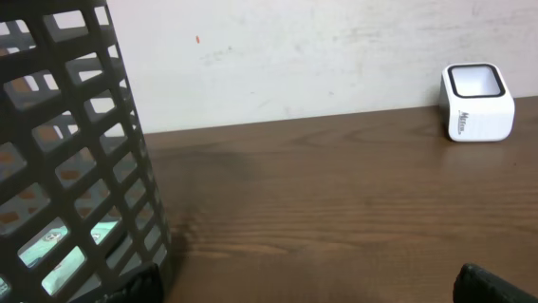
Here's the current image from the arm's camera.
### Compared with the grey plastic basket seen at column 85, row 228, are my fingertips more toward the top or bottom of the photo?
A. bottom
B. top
A

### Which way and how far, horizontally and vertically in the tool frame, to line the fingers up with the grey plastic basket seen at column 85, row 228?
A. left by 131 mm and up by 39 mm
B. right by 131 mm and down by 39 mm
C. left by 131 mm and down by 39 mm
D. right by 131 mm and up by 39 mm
C

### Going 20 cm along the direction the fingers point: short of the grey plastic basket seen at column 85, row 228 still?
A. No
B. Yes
A

